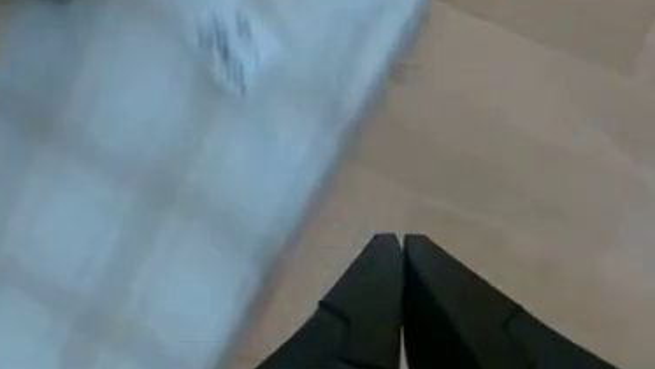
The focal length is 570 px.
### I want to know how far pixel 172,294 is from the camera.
0.309 m

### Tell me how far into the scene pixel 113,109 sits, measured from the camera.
0.304 m

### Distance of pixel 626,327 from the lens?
0.295 m

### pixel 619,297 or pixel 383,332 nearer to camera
Pixel 383,332

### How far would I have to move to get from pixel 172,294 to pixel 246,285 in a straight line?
0.040 m

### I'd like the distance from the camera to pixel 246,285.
0.306 m

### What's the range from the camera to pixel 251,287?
0.306 m

